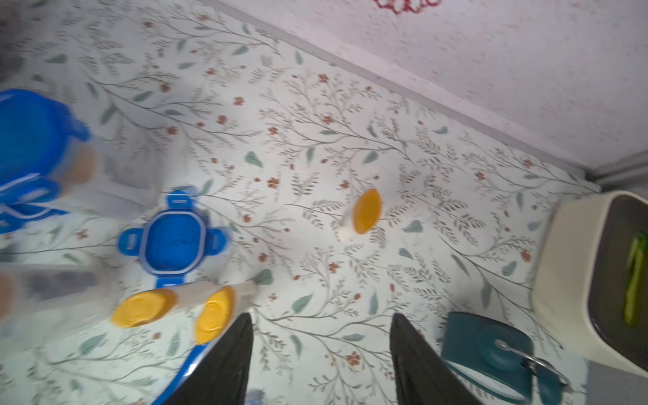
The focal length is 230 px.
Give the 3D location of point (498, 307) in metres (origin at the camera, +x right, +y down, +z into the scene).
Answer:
(0.260, 0.150, 0.331)

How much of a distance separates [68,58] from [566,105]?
79.6 cm

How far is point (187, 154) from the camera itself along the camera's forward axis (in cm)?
34.1

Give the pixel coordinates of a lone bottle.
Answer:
(364, 210)

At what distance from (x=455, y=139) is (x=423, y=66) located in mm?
130

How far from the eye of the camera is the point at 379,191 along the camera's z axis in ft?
1.173

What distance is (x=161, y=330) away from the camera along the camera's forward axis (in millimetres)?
280

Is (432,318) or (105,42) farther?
(105,42)

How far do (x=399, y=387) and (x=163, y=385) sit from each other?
0.312m

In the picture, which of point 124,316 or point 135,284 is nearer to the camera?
point 124,316

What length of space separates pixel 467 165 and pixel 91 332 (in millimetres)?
577

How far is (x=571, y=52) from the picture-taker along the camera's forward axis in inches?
11.68

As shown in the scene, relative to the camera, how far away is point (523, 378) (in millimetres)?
232

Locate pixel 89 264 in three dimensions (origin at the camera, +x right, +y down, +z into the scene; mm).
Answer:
(-301, 80, 293)

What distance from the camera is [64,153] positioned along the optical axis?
0.610ft

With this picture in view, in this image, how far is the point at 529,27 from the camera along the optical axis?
294 millimetres

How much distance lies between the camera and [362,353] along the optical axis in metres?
0.295

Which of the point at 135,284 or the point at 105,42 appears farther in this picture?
the point at 105,42
